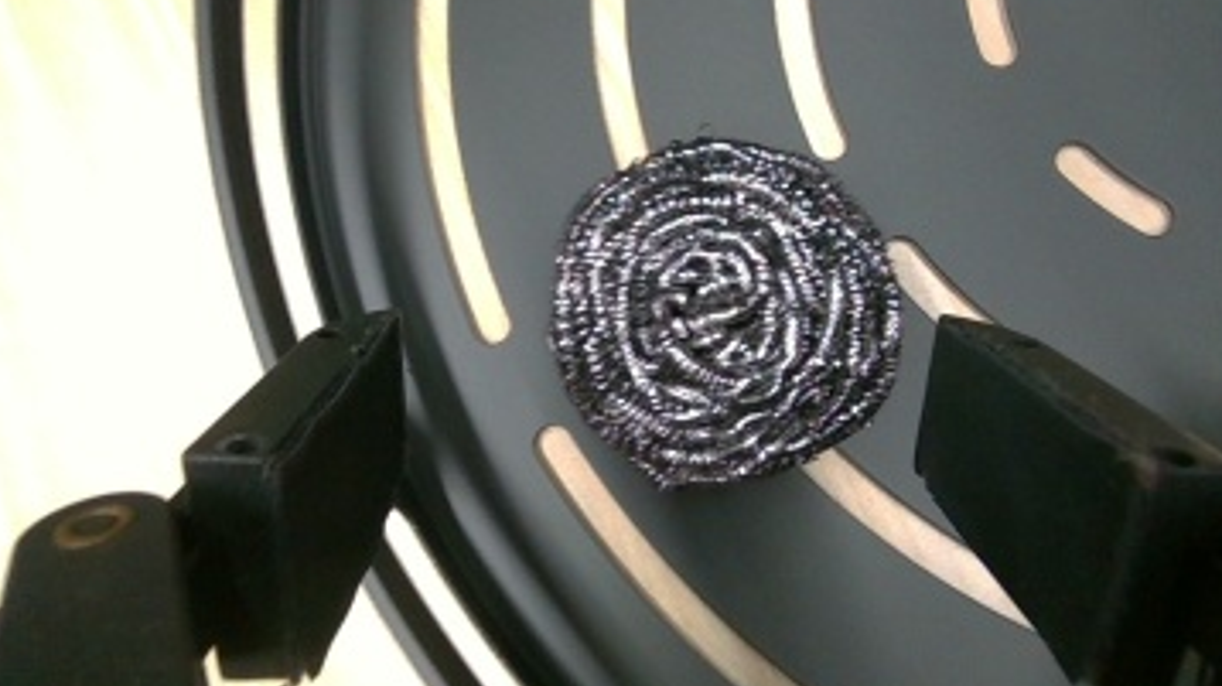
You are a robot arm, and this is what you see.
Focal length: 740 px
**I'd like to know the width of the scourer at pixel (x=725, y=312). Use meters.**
The breadth of the scourer at pixel (x=725, y=312) is about 0.056 m.

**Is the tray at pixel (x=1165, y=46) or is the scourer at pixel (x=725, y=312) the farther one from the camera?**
In terms of distance to the camera, between the tray at pixel (x=1165, y=46) and the scourer at pixel (x=725, y=312) the larger belongs to the tray.

